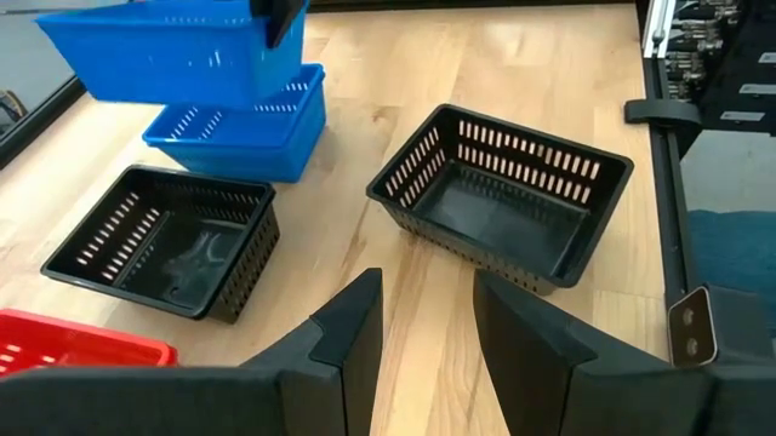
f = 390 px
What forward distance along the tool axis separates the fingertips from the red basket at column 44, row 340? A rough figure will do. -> 13 cm
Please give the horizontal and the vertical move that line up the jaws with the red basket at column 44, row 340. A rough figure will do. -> Left: 25 cm, down: 11 cm
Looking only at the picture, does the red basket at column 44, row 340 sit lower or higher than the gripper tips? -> Lower
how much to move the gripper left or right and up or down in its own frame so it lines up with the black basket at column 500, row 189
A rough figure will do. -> Right: 8 cm, down: 3 cm
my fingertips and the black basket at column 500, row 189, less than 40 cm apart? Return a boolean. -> True
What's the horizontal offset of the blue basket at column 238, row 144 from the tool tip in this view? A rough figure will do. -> Left: 14 cm
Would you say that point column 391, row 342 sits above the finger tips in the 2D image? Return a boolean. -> False
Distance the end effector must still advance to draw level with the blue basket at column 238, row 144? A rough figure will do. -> 24 cm
